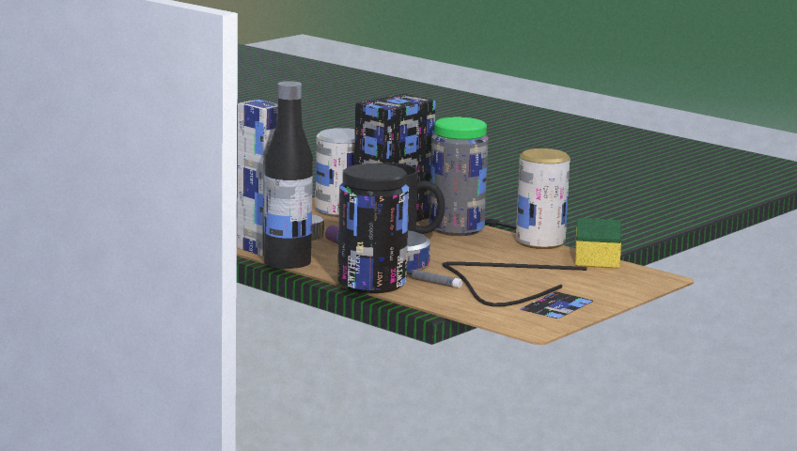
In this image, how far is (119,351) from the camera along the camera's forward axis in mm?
2136

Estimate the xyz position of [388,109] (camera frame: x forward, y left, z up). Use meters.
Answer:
(2.614, 0.013, 0.154)

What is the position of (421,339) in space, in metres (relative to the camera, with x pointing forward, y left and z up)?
(2.322, -0.027, -0.134)

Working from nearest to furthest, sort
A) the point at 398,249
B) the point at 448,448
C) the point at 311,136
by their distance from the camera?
the point at 398,249, the point at 311,136, the point at 448,448

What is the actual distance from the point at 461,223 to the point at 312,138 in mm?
580

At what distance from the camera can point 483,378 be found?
15.669 ft

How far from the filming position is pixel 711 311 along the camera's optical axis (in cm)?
530.8

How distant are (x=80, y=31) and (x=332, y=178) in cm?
68.0

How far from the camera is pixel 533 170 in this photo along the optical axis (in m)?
2.563

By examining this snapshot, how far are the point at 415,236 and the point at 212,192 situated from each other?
567 mm

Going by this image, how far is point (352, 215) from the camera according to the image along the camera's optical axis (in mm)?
2371

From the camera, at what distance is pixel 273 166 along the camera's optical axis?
245.0 cm

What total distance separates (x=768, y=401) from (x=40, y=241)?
282.5 cm

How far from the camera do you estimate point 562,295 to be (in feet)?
7.897

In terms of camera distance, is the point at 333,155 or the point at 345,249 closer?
the point at 345,249

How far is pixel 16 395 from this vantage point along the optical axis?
2.278m

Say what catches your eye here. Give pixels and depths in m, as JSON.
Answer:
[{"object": "jar", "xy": [373, 228], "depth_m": 2.367}, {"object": "can", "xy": [542, 198], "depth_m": 2.569}]

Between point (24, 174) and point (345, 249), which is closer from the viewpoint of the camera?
point (24, 174)
